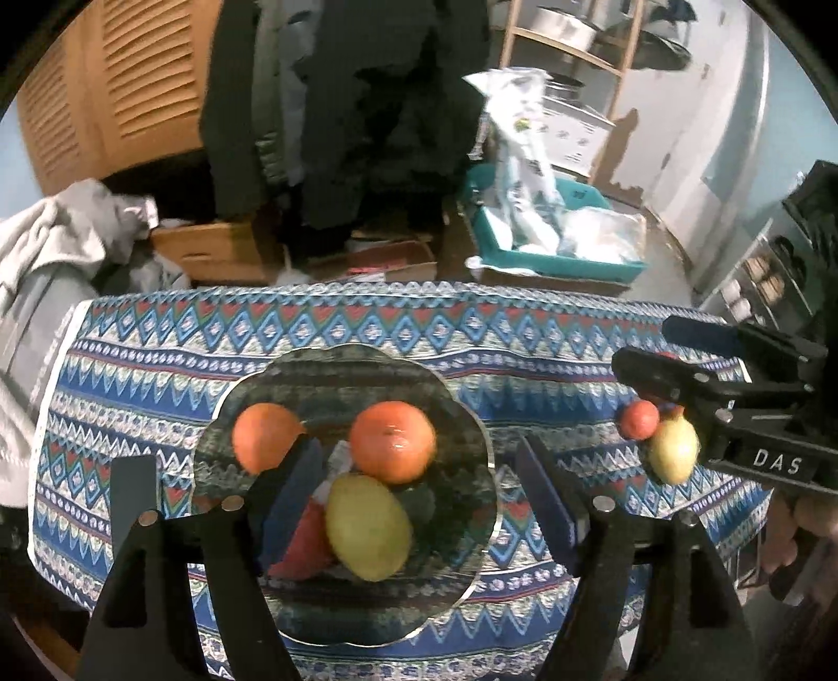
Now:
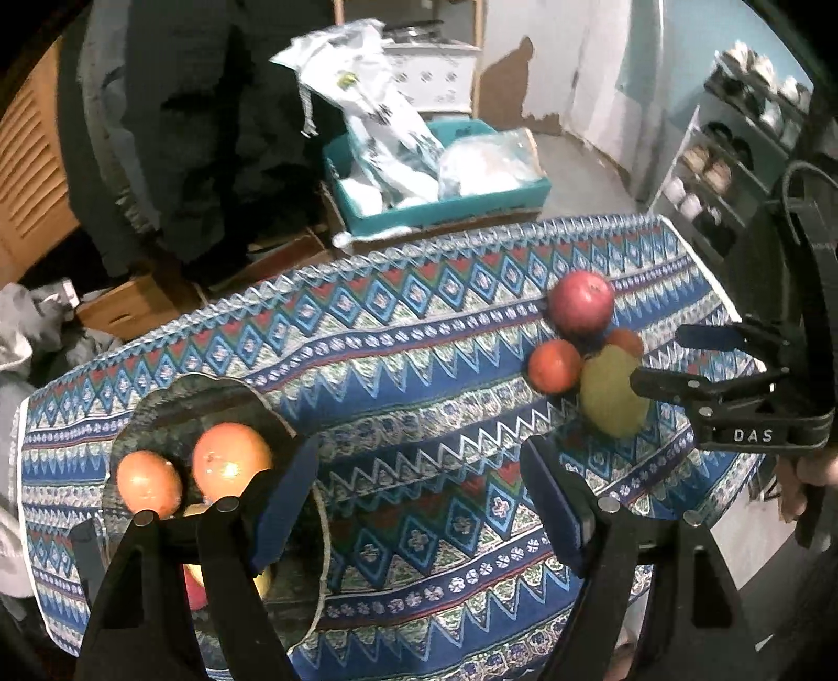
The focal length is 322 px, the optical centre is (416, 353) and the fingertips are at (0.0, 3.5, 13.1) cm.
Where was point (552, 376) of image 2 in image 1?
[639, 427]
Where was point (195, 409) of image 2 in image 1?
[339, 378]
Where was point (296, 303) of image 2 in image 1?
[462, 312]
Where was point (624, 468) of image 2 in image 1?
[665, 509]
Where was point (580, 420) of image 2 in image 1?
[644, 465]
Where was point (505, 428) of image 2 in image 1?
[599, 458]
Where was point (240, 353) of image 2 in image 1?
[394, 338]
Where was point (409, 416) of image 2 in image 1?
[542, 432]
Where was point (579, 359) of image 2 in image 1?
[658, 419]
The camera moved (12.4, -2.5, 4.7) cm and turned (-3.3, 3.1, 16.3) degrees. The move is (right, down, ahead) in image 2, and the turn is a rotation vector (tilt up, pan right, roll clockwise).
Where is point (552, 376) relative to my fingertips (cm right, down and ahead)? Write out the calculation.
In image 1: (639, 427)
Lens distortion: too large to triangulate
Estimated depth ≈ 24.9 cm
Right of the camera ≈ 11.2 cm
Down from the camera ≈ 2.0 cm
Offset = (right, down, depth) − fingertips = (11.2, 2.0, 24.9) − (0.0, 3.5, 13.1) = (11.2, -1.5, 11.8) cm
Would the fingertips close on that exact spot? no
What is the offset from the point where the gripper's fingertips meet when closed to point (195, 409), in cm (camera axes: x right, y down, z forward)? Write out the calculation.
In image 1: (339, 378)
Lens distortion: too large to triangulate
Estimated depth ≈ 23.0 cm
Right of the camera ≈ -19.3 cm
Down from the camera ≈ 4.9 cm
Offset = (right, down, depth) − fingertips = (-19.3, 4.9, 23.0) − (0.0, 3.5, 13.1) = (-19.3, 1.4, 9.9) cm
Would the fingertips close on that exact spot? no
